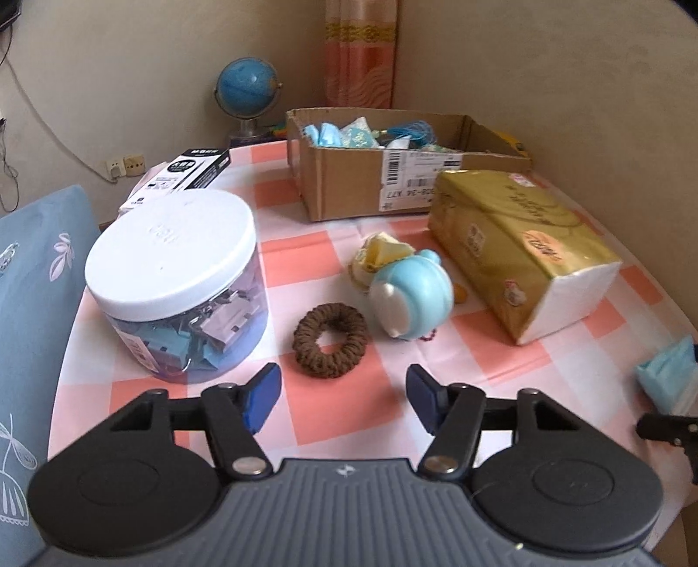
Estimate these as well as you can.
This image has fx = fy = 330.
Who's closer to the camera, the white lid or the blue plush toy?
the white lid
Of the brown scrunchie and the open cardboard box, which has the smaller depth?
the brown scrunchie
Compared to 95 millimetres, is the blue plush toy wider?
nope
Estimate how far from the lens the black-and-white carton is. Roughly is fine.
316 millimetres
